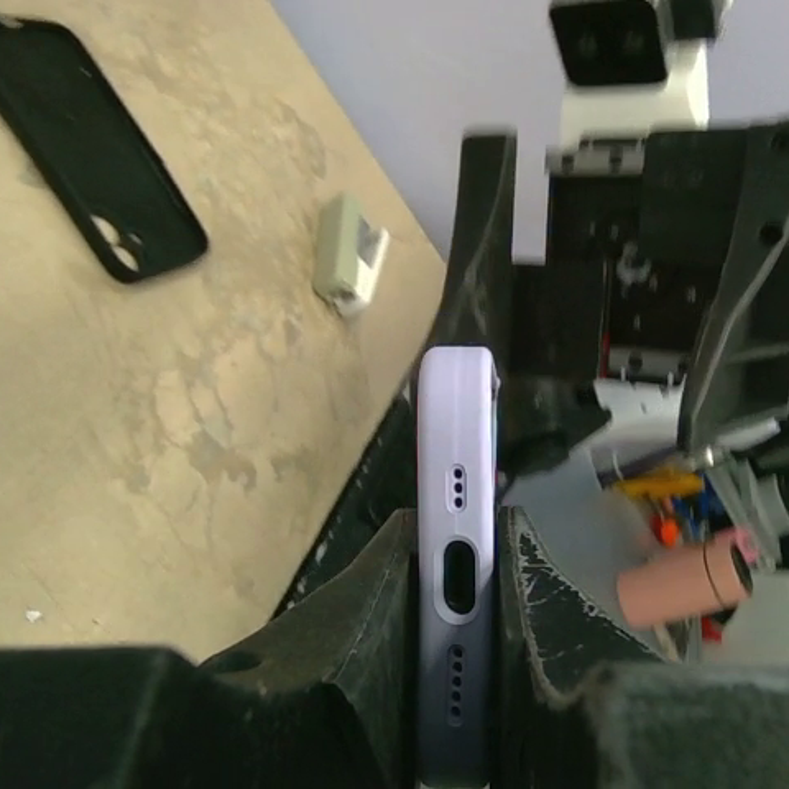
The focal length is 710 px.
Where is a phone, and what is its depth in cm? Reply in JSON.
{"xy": [454, 406], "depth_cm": 10.9}
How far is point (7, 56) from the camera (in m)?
0.366
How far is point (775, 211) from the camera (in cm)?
22.5
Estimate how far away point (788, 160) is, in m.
0.228
